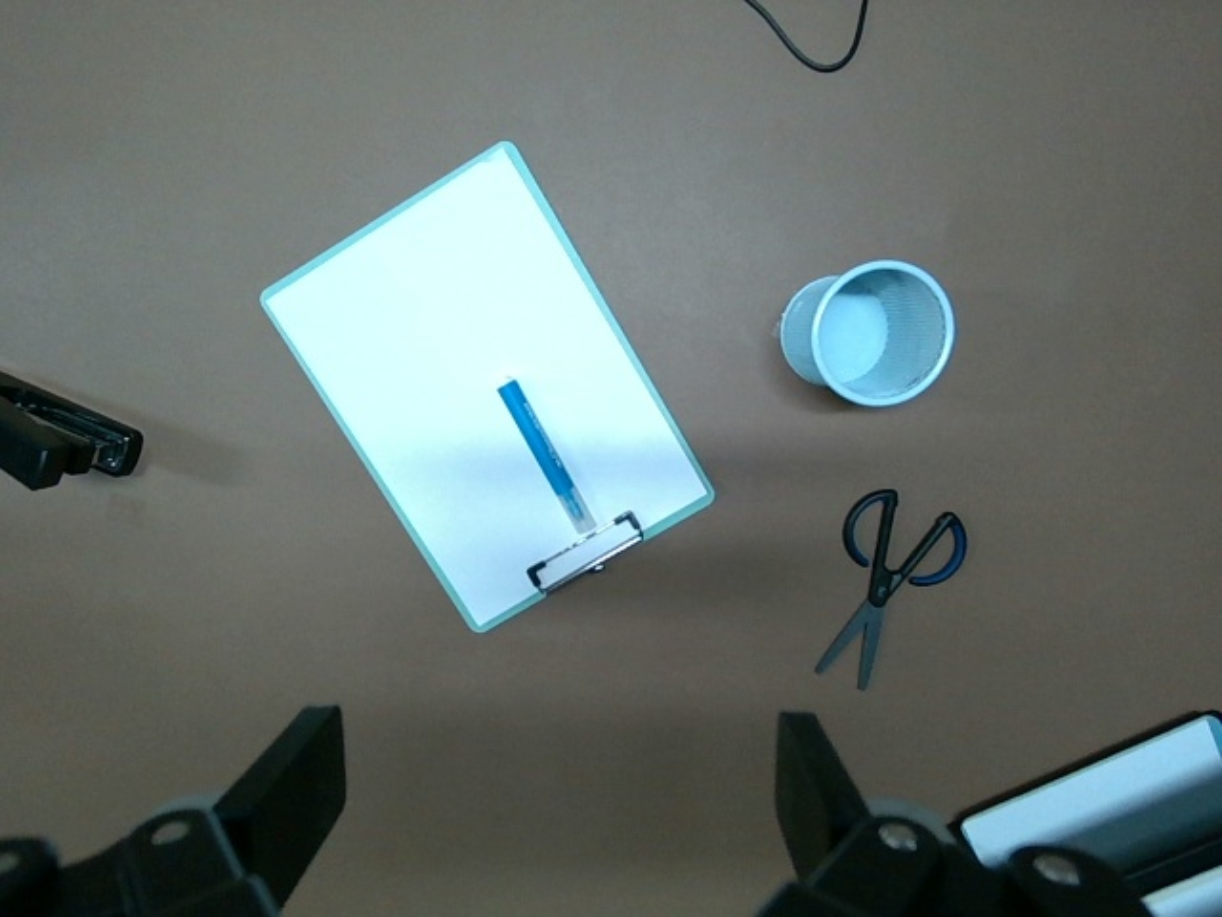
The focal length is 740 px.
Question: Estimate depth: the blue marker near (545, 453). I need it in centimetres.
Answer: 55.7 centimetres

Question: Determine the physical width of the clipboard near (464, 291). I need it in centimetres.
Answer: 22.1 centimetres

